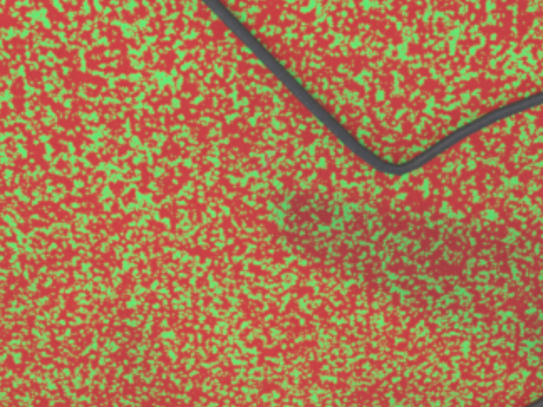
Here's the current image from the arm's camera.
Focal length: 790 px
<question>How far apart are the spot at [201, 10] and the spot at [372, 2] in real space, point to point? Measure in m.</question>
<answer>0.042</answer>
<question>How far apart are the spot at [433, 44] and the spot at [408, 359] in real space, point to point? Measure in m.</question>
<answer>0.100</answer>
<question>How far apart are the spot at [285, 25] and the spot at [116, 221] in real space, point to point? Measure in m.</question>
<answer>0.073</answer>
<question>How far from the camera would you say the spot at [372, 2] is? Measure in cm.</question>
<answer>18.9</answer>
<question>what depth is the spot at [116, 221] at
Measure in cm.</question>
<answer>22.0</answer>
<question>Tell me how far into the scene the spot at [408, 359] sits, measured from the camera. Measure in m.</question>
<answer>0.242</answer>
